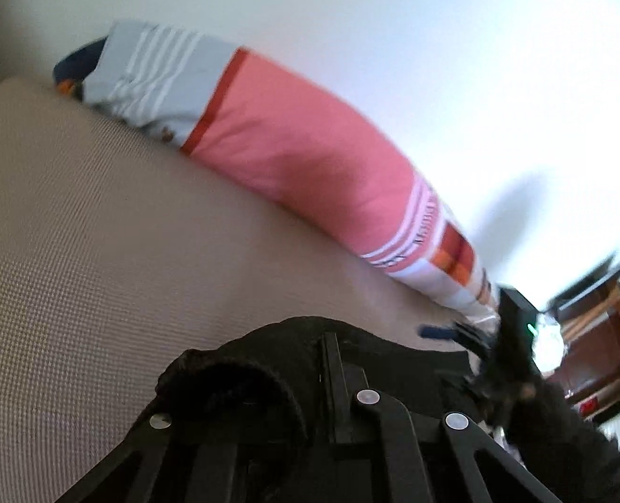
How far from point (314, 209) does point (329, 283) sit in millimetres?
90

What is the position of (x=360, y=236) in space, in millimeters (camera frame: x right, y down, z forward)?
(68, -20, 386)

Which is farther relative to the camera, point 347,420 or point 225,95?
point 225,95

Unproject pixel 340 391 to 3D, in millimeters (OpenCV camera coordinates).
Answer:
(10, 44, 84)

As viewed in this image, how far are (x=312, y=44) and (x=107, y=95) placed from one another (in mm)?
222

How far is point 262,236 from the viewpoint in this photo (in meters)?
0.30

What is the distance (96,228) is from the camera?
0.16 m

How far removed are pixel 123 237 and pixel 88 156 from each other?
0.09 meters

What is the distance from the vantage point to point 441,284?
19.72 inches

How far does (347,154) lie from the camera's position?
0.32m

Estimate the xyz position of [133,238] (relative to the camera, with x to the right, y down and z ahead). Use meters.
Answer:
(-0.128, -0.011, 0.183)

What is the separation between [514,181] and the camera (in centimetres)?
47.6

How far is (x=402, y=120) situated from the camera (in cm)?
35.8

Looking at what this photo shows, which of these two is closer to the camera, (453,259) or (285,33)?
(285,33)

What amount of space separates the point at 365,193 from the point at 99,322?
30.6 centimetres

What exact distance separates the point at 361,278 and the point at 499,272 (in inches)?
24.41

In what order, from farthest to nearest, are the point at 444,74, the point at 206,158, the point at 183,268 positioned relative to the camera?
the point at 444,74
the point at 206,158
the point at 183,268

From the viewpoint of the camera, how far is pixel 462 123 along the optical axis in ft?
1.21

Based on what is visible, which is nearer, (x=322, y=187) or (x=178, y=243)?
(x=178, y=243)

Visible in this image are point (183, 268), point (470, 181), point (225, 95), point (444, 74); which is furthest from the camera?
point (470, 181)

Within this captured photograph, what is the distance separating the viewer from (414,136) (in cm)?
38.0

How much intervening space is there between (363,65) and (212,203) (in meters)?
0.24

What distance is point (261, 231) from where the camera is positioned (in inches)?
11.79
